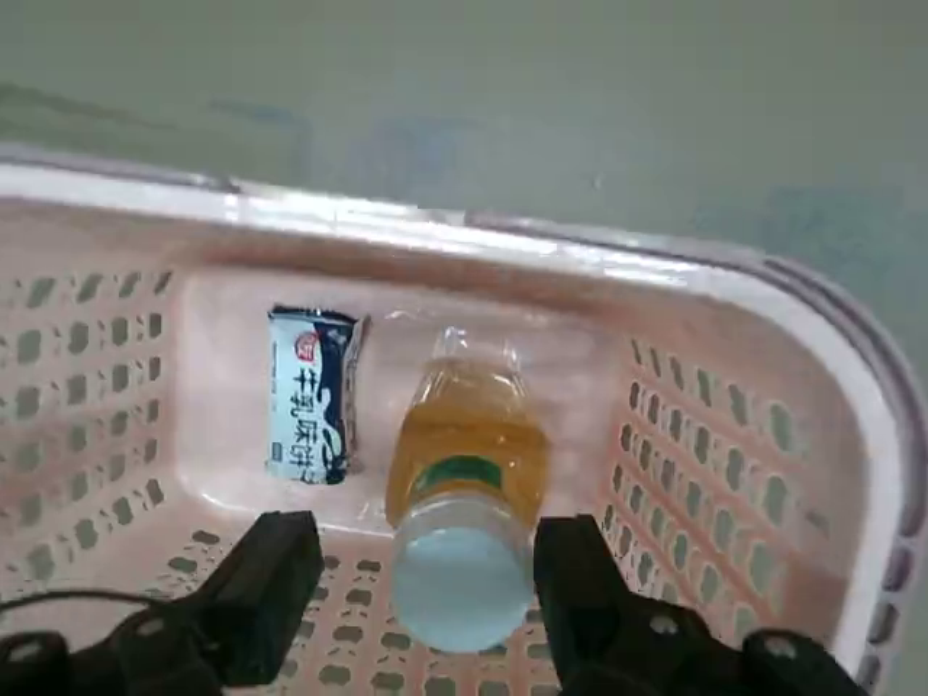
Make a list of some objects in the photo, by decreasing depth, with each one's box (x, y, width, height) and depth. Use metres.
blue white snack packet: [267, 306, 97, 178]; 0.278 m
pink plastic basket: [0, 160, 927, 536]; 0.179 m
bottle with white cap: [386, 329, 164, 323]; 0.161 m

